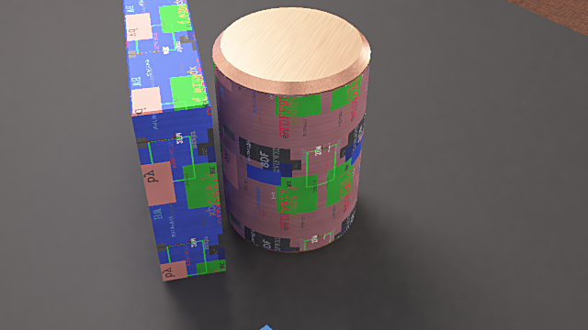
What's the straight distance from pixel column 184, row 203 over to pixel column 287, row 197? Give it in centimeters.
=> 5.0 cm
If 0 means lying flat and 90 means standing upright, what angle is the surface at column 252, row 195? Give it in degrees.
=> 90 deg
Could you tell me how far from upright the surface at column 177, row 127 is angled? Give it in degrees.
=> 0 deg
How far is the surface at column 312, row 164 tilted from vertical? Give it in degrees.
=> 0 deg
